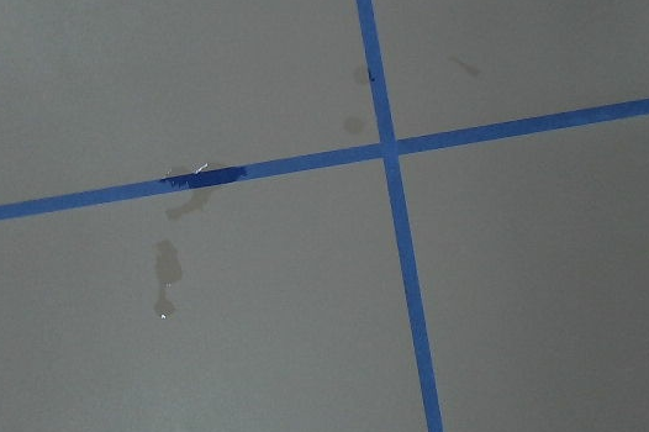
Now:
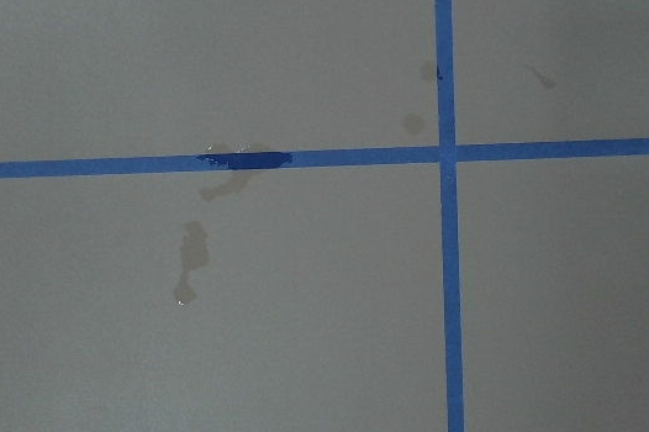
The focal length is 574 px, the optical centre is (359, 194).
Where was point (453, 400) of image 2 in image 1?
[423, 377]
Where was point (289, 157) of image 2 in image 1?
[243, 170]
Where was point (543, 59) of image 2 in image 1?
[466, 50]
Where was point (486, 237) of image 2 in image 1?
[435, 222]
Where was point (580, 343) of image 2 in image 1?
[535, 310]
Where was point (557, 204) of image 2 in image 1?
[496, 183]
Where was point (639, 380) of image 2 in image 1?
[595, 338]
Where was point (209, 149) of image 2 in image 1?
[168, 173]
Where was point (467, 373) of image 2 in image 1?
[433, 350]
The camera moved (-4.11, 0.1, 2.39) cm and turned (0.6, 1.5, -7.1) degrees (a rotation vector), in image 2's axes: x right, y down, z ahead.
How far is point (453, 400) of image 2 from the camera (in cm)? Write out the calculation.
Match in image 1: (423, 377)
Lens distortion: small
Without the rotation = (423, 377) rotated by (-0.6, -1.5, 7.1) degrees = (385, 389)
Shift in x = 385 − 453 = -68 px
Pixels from centre = 385 − 359 = 26 px
Depth = (focal length × move right − pixels from centre × move ahead) / shift = (574 × (-4.11) − 26 × 2.39) / (-68) = (-2359.14 − 62.14) / (-68) = -2421.28 / (-68) = 35.6 cm
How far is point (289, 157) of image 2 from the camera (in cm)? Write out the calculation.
Match in image 1: (243, 170)
Lens distortion: small
Without the rotation = (243, 170) rotated by (-0.6, -1.5, 7.1) degrees = (231, 161)
Shift in x = 231 − 289 = -58 px
Pixels from centre = 231 − 359 = -128 px
Depth = (focal length × move right − pixels from centre × move ahead) / shift = (574 × (-4.11) − (-128) × 2.39) / (-58) = (-2359.14 − (-305.92)) / (-58) = -2053.22 / (-58) = 35.4 cm
